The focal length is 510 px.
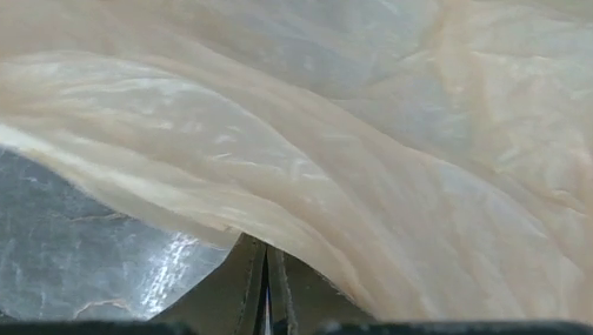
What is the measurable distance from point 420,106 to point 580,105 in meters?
0.075

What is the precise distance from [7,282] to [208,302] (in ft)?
1.118

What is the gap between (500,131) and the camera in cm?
25.0

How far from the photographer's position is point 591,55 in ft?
0.800

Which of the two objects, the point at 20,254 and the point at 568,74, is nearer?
the point at 568,74

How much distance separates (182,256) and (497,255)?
20.5cm

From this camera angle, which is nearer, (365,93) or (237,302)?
(237,302)

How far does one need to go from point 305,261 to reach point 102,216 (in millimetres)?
273

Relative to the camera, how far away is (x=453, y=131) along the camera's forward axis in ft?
0.817

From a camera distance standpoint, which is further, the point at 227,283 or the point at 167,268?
the point at 167,268

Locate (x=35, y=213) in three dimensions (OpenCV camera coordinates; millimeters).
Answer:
(-189, 33, 358)

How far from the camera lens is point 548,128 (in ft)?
0.814

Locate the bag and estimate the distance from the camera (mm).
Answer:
(433,101), 250 mm

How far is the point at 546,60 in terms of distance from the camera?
9.67 inches

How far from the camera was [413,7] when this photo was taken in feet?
0.812

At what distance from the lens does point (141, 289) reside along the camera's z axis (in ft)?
1.136

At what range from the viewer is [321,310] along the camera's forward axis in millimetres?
81

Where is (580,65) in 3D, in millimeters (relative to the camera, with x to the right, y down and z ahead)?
(133, -48, 244)
